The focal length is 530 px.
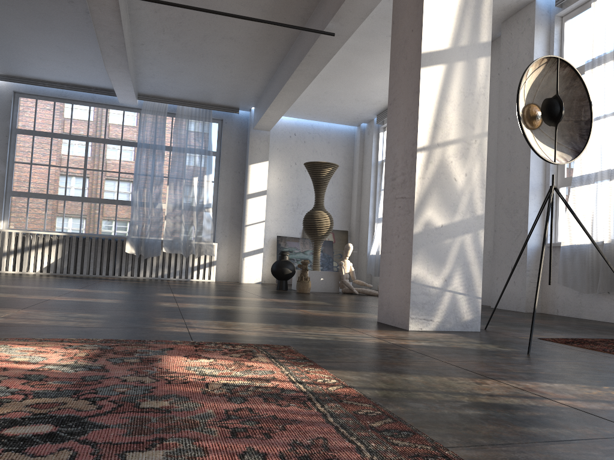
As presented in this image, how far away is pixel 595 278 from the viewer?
5.70m

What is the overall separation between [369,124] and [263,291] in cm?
600

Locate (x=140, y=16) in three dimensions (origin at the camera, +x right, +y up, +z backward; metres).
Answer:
(-2.79, 3.31, -7.80)

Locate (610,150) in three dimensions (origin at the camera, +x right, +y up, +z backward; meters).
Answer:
(3.05, 0.99, -5.77)

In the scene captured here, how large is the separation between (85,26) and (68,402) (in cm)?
839

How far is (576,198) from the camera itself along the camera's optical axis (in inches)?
237

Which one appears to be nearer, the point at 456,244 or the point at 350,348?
the point at 350,348

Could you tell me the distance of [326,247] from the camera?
12.8m

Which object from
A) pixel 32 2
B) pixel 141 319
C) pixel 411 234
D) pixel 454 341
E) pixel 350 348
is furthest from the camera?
pixel 32 2

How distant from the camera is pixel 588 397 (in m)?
1.87

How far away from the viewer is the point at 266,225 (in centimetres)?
1252

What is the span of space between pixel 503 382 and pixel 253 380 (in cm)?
97

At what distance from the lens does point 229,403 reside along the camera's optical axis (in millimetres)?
1487

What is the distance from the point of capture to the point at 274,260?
12.6 metres

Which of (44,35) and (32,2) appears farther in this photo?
(44,35)

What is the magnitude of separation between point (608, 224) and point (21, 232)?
1041 cm

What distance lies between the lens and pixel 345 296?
27.2ft

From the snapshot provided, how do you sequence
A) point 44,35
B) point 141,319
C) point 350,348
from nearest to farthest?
1. point 350,348
2. point 141,319
3. point 44,35

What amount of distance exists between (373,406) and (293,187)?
11354 mm

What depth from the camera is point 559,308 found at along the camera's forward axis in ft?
20.7

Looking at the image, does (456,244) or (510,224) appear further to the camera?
(510,224)

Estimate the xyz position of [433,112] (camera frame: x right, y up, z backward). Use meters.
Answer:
(0.76, 0.95, -3.89)

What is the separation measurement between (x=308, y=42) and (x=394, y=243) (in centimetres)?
455
